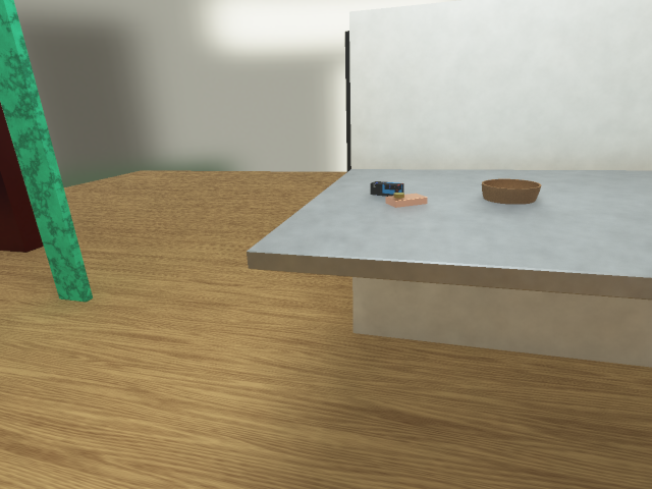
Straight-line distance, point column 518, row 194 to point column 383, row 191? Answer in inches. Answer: 10.5 inches
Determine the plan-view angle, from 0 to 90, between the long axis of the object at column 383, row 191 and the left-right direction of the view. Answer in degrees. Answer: 35 degrees
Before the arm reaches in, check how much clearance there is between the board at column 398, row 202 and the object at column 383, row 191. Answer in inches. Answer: 1.3 inches
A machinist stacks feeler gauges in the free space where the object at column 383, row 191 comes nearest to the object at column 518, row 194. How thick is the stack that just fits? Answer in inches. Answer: 6.3 inches
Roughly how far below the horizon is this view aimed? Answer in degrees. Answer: 20 degrees
